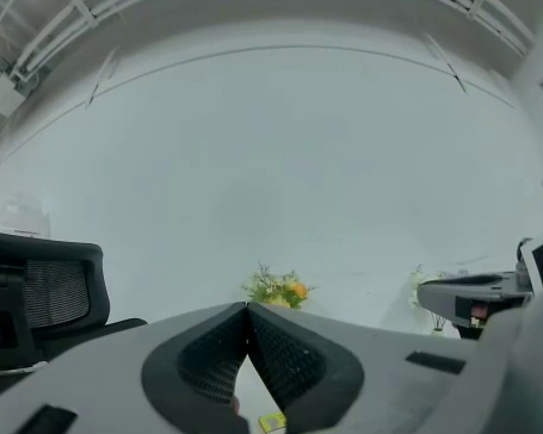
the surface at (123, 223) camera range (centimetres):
60
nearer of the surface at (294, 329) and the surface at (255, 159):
surface at (294, 329)
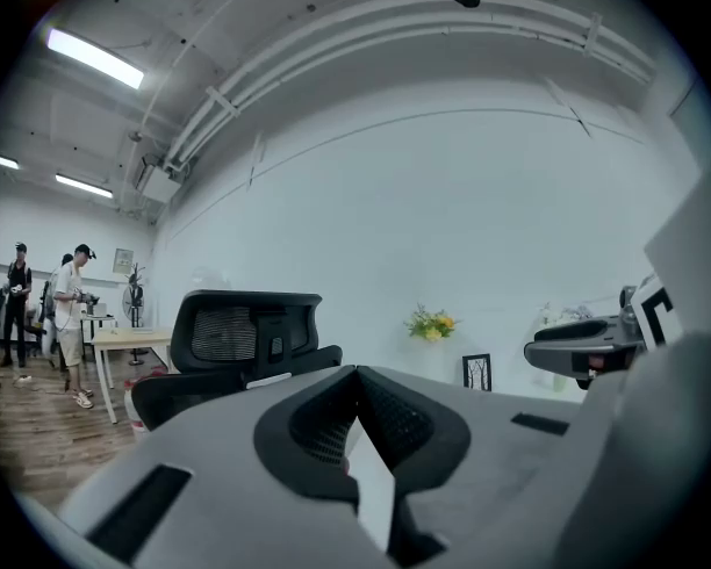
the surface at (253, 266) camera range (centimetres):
109
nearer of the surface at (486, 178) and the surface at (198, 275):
surface at (486, 178)
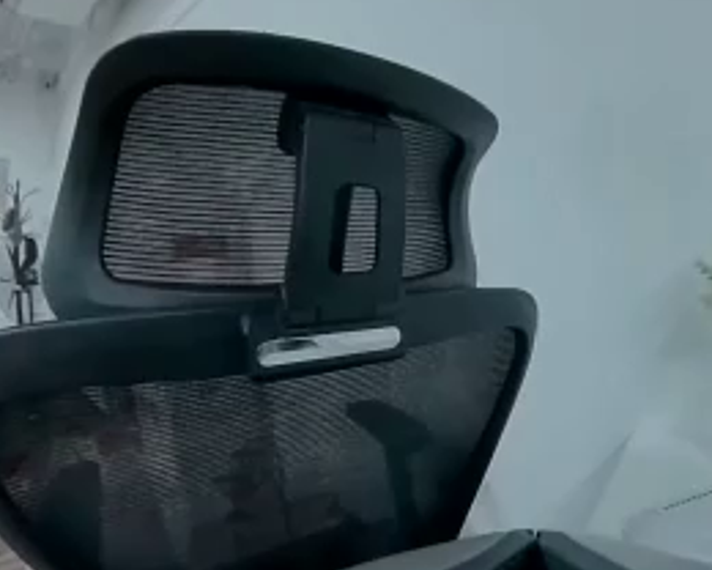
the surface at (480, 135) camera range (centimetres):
31
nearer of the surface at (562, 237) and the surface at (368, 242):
surface at (368, 242)
